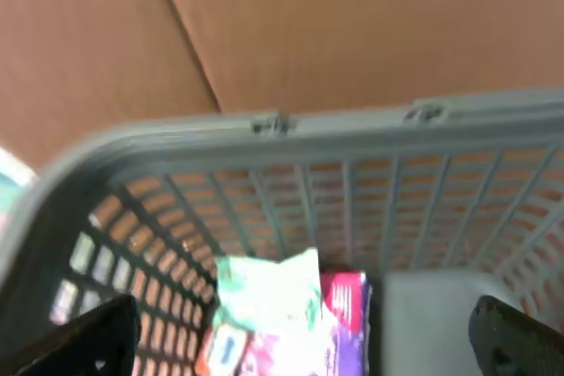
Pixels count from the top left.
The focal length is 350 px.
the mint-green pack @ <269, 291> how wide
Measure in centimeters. 7.2 cm.
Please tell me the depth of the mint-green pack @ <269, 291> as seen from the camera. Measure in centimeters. 34.8 cm.
